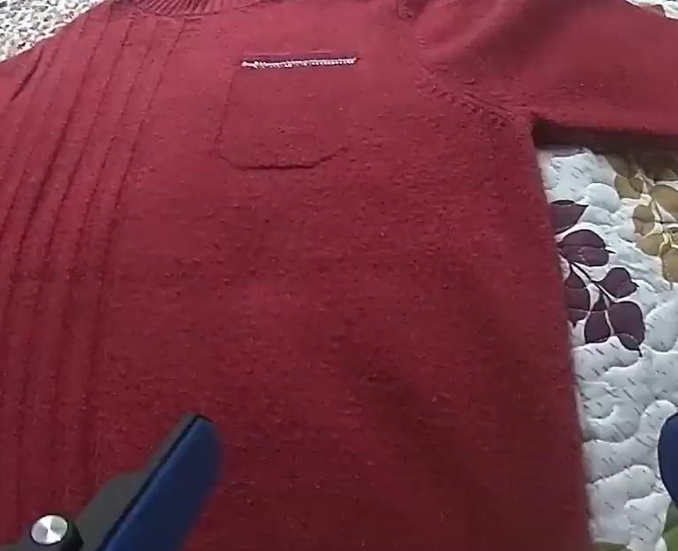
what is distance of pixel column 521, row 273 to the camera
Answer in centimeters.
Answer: Pixel column 521, row 273 sits about 25.5 cm away.
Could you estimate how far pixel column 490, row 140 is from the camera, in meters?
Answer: Depth: 0.295 m.
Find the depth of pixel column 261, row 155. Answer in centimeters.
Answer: That's 32.2 cm.
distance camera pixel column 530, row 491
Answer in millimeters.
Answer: Looks like 217 mm.
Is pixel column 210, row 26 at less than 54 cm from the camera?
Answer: yep
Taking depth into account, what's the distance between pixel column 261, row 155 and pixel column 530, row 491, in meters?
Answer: They're about 0.240 m apart.
